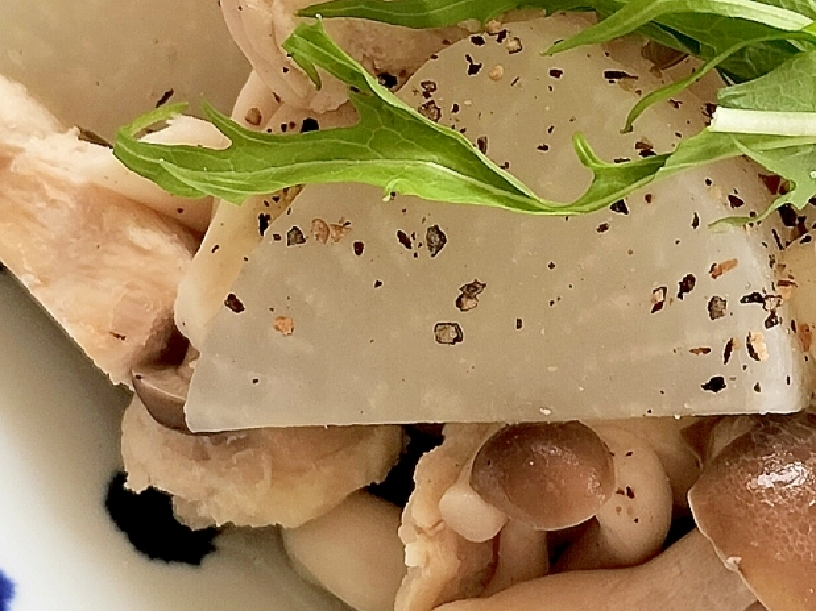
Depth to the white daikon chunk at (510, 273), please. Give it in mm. 206 mm
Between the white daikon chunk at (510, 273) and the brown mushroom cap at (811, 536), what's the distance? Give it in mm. 31 mm
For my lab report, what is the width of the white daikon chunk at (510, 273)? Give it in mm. 31 mm
